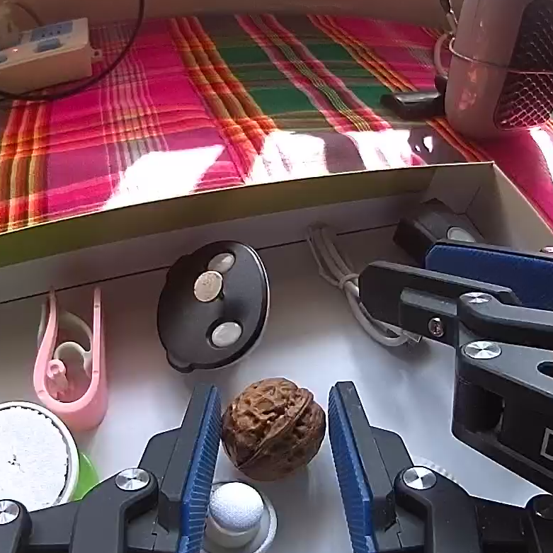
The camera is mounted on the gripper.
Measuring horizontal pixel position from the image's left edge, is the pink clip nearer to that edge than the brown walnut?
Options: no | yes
yes
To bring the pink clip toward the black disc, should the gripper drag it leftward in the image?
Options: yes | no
no
